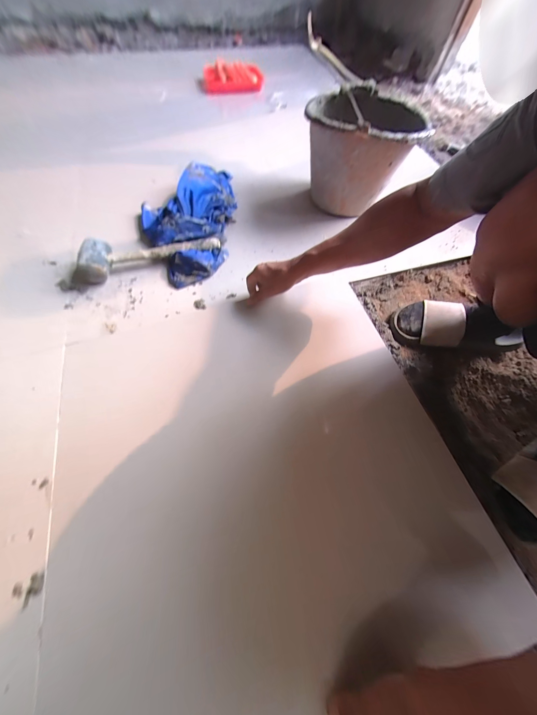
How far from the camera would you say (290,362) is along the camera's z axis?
430 millimetres

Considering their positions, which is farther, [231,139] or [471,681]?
[231,139]

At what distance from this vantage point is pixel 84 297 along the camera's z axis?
498 millimetres

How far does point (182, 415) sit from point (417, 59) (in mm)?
2052

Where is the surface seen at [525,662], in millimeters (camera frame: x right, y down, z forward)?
(233, 277, 207)

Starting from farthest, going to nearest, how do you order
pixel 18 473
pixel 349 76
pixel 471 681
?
pixel 349 76
pixel 18 473
pixel 471 681

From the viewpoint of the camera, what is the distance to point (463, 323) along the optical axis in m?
0.47

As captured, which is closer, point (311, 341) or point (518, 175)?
point (518, 175)

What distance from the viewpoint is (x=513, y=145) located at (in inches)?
8.24

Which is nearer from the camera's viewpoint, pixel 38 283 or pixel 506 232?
pixel 506 232

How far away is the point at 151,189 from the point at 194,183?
0.24 m

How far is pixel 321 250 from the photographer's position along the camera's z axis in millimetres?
378

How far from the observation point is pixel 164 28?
130.3 centimetres

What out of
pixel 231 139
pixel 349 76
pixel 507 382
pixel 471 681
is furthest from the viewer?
pixel 231 139

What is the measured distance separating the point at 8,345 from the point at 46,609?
0.43 m

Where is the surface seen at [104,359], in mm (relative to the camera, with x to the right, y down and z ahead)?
(-307, 4, 426)

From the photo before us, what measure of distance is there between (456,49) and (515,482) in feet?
5.95

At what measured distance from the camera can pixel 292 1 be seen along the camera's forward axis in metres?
1.24

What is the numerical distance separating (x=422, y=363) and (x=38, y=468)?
0.73m

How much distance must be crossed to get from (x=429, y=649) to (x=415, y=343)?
464 millimetres

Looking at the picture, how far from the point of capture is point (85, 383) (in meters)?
0.40

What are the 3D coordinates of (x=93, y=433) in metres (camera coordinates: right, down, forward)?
(-0.285, 0.124, 0.370)

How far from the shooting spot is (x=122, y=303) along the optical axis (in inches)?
19.42
